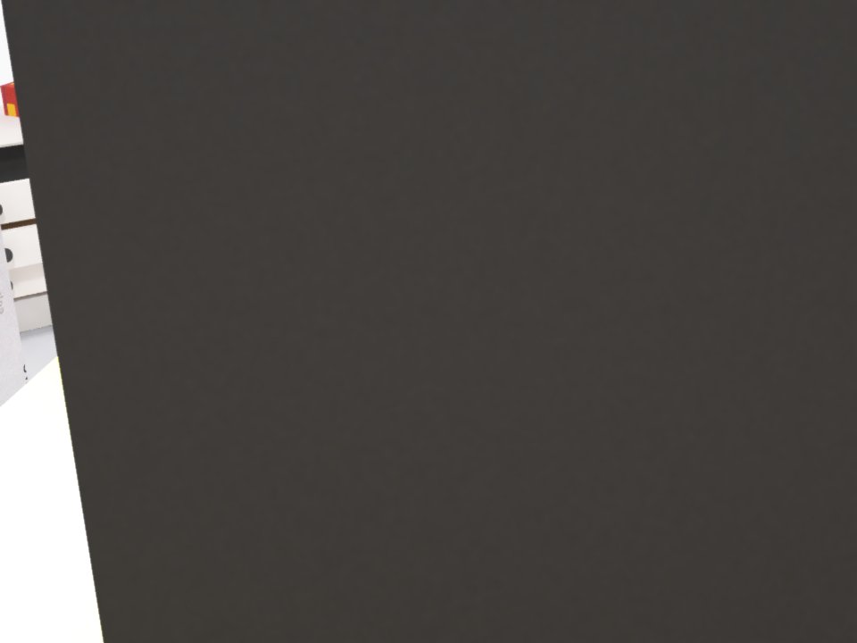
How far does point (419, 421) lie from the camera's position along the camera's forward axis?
0.671 ft

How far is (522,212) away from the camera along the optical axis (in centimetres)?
18.1

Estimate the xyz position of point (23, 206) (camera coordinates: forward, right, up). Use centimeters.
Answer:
(198.3, -76.4, 21.7)

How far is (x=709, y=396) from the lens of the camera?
0.618 feet

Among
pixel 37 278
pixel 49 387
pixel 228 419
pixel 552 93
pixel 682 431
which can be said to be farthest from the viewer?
pixel 37 278

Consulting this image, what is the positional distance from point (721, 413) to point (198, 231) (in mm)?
102

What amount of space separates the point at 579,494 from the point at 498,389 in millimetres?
27

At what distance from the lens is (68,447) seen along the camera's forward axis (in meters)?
0.369

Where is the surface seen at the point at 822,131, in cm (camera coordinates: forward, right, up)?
(16.4, 6.1, 3.0)

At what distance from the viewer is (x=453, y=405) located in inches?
7.92

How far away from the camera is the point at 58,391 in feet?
1.321

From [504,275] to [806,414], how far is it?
5.9 centimetres

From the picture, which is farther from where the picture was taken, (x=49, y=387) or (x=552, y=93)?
(x=49, y=387)

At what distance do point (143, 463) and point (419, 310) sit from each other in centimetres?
7.5

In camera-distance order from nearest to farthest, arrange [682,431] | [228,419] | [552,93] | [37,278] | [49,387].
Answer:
1. [552,93]
2. [682,431]
3. [228,419]
4. [49,387]
5. [37,278]

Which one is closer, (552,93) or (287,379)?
(552,93)

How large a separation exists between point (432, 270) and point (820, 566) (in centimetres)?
9.3

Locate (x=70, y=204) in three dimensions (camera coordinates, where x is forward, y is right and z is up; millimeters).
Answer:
(200, -68, 22)

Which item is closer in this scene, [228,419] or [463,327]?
[463,327]

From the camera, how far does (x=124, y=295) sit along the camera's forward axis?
0.207 meters

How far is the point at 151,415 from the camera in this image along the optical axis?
0.717 ft

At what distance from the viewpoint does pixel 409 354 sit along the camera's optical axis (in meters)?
0.198

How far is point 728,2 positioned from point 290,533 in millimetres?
137
